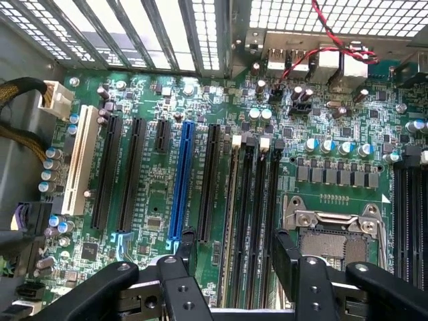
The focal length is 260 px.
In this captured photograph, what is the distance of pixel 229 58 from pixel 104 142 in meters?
0.115

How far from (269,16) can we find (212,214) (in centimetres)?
14.5

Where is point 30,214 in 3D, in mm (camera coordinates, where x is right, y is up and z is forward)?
(-133, -37, 189)

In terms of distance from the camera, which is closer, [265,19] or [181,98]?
[265,19]

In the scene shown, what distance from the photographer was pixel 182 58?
0.199 metres

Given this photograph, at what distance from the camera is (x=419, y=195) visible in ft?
0.632

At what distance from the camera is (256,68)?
20.7 cm

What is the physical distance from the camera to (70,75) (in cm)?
22.8

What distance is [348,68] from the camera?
7.23 inches

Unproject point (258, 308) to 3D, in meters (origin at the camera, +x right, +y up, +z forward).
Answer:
(0.033, -0.105, 0.189)

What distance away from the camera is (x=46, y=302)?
19.9cm

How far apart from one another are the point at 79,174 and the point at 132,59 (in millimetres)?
99

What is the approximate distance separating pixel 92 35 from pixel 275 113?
145 millimetres

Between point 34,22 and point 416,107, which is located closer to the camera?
point 34,22

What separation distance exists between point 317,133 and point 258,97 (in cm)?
5.5

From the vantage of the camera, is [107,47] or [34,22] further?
[107,47]

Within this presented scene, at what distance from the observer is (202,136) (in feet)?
0.697

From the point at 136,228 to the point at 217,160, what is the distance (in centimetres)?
8.2

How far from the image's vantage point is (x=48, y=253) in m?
0.205

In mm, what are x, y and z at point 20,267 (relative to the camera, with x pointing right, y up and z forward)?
(-138, -74, 186)

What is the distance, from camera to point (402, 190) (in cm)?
19.4
